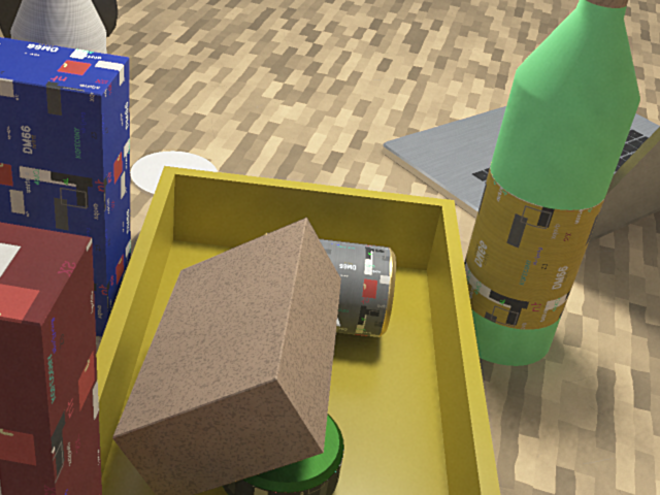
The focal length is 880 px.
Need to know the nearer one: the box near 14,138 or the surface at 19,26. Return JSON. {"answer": "box near 14,138"}
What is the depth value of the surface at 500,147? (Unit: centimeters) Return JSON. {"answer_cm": 65.9}
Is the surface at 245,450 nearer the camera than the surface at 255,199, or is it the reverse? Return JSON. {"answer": "surface at 245,450"}
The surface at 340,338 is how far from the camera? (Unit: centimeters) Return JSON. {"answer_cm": 73.2}
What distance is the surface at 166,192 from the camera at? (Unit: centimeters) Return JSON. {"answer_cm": 74.6}
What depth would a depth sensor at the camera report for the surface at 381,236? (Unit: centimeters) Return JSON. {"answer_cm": 80.4}
